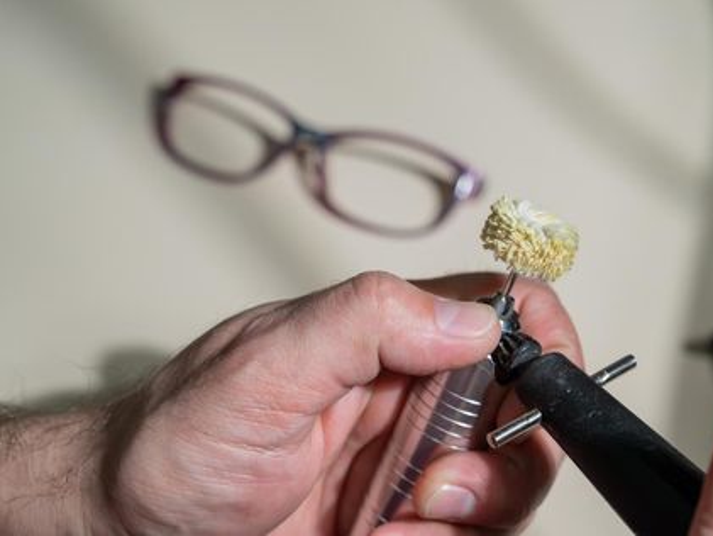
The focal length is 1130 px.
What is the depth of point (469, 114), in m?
0.46
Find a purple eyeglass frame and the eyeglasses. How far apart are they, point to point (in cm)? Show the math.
Purple eyeglass frame: at (309, 153), depth ≈ 44.3 cm
Eyeglasses: at (320, 158), depth ≈ 44.5 cm
Difference across the image ≈ 0.5 cm
Depth difference = 44.5 - 44.3 = 0.2 cm
Distance = √(difference across the image² + depth difference²) = √(0.5² + 0.2²) = 0.5 cm
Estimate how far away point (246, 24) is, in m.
0.45
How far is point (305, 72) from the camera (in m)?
0.46
